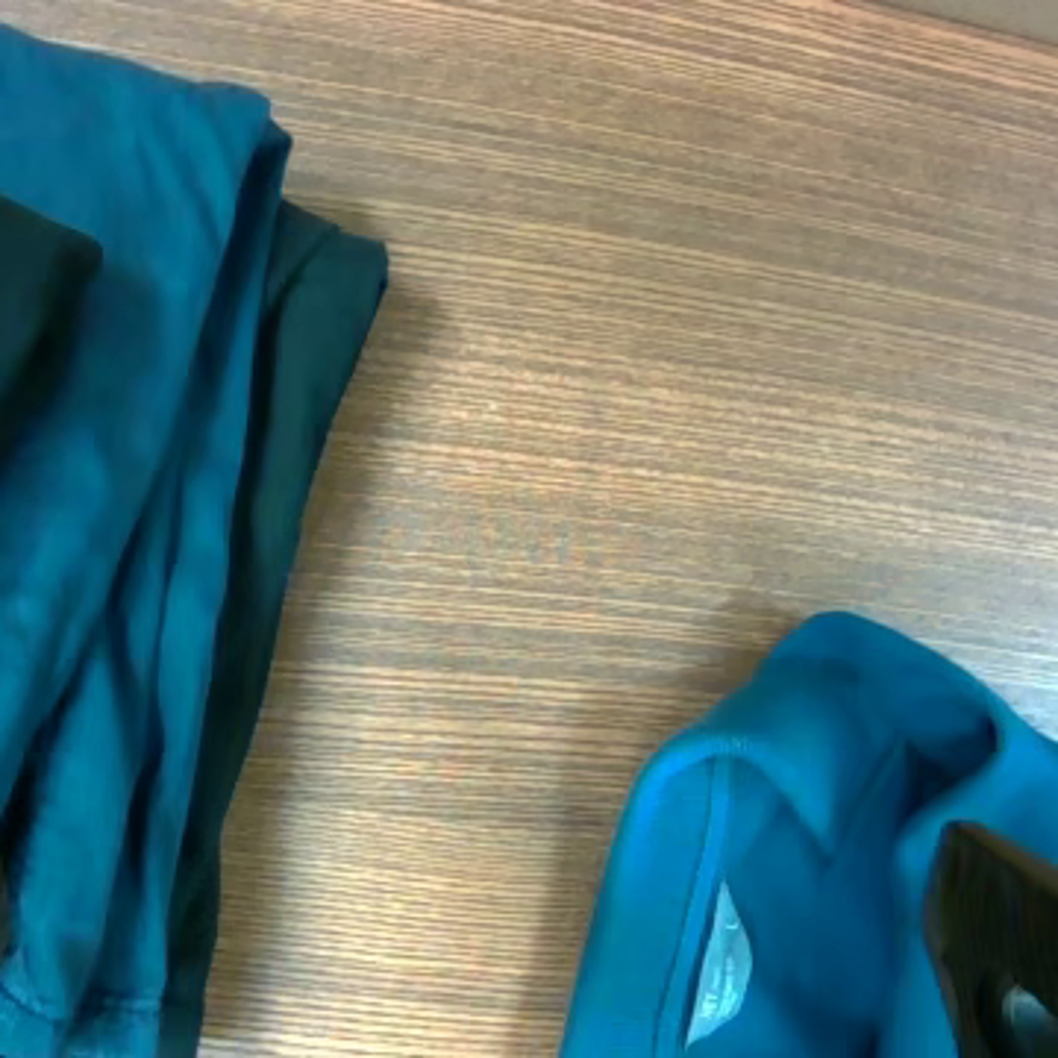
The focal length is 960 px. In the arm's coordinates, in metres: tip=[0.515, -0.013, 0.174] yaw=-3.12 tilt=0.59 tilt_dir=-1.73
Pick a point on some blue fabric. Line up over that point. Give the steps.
Blue fabric: pixel (42, 662)
Spot straight below the gripper: (390, 723)
Offset right in the picture ≈ -0.074 m
Offset up in the picture ≈ 0.018 m
Picture right, in the arm's axes = (cos(yaw), sin(yaw)) = (cos(-3.12), sin(-3.12)) = (-1.000, -0.022)
Picture up, in the arm's axes = (-sin(yaw), cos(yaw)) = (0.022, -1.000)
Move = offset right * picture right + offset up * picture up = -0.074 * (-1.000, -0.022) + 0.018 * (0.022, -1.000) = (0.074, -0.016) m
New position = tip + move = (0.515, -0.013) + (0.074, -0.016) = (0.589, -0.029) m
Distance to move = sqrt(0.074^2 + (-0.016)^2) = 0.076 m
Lined up to begin with (within 0.02 m)? 0.076 >= 0.02, so no
